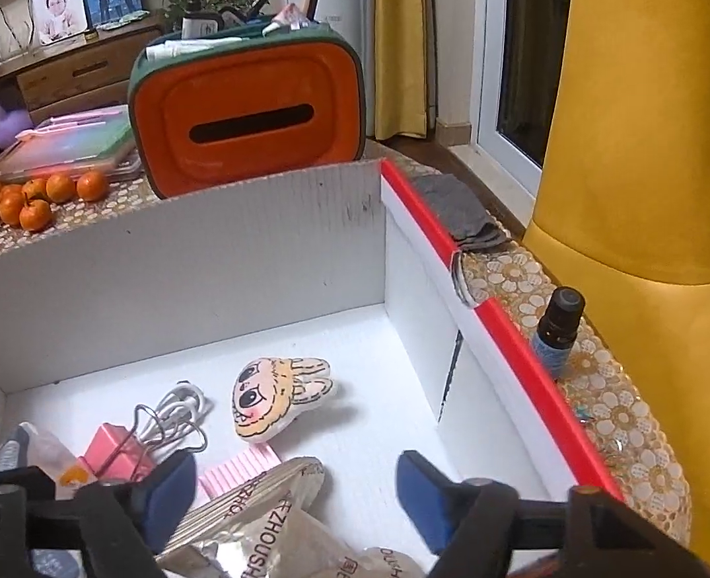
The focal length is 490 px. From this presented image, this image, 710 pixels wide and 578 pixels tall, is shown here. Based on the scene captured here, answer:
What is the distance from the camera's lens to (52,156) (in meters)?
0.469

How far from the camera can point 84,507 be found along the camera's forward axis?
7.3 centimetres

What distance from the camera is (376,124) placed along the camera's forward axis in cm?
152.5

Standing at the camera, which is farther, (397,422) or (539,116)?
(539,116)

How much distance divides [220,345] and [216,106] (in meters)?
0.189

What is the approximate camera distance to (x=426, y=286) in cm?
24.0

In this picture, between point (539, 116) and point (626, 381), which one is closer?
point (626, 381)

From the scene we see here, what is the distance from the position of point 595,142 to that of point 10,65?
1814 millimetres

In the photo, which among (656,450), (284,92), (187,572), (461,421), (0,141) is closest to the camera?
(187,572)

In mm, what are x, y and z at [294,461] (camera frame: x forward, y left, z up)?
(225, 28, -82)

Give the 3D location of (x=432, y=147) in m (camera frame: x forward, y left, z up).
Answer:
(1.564, -0.260, 0.464)

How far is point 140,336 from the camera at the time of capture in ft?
0.935

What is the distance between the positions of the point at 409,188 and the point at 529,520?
0.607ft

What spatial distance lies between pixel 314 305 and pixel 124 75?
146.2 cm

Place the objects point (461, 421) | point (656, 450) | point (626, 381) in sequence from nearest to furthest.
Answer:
point (461, 421) → point (656, 450) → point (626, 381)

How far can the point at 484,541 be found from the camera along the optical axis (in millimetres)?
69

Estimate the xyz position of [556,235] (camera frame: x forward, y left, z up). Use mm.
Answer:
(385, -168, 47)

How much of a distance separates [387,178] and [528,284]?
153 millimetres

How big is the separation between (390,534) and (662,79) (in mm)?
332

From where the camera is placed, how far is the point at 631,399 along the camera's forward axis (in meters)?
0.271

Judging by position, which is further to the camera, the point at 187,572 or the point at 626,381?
the point at 626,381

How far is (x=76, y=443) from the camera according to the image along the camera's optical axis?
0.251 metres

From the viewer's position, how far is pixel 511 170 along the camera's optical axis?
1422 mm
